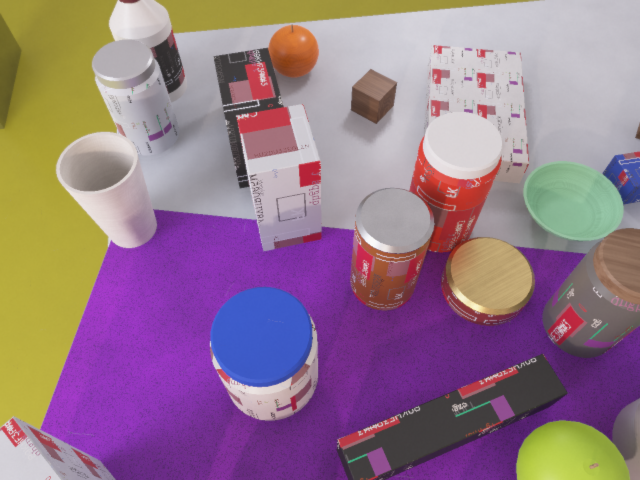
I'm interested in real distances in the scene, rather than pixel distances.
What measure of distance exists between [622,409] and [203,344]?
38.9cm

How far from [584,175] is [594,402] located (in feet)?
0.812

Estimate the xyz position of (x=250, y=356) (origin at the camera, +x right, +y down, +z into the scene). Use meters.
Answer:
(-0.052, 0.087, 0.415)

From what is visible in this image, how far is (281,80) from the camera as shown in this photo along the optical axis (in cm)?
72.1

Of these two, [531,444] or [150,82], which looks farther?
[150,82]

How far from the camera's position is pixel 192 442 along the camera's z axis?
1.600 ft

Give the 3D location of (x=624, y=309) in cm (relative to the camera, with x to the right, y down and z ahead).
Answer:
(23.6, 5.4, 43.1)

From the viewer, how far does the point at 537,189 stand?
614 mm

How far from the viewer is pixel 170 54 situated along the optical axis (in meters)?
0.653

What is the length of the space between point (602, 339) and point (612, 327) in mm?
26

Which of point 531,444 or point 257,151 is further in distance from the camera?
point 257,151

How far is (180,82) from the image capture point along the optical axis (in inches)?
27.29

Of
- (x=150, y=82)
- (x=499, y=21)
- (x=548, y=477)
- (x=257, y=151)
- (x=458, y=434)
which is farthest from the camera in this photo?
(x=499, y=21)

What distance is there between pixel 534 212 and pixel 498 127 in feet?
0.348

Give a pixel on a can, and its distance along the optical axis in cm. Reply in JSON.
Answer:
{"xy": [389, 247], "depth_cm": 44.9}

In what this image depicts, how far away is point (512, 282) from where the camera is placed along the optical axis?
1.731ft

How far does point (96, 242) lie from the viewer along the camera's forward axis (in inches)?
56.03

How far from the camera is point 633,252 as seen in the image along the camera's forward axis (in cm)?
43.3
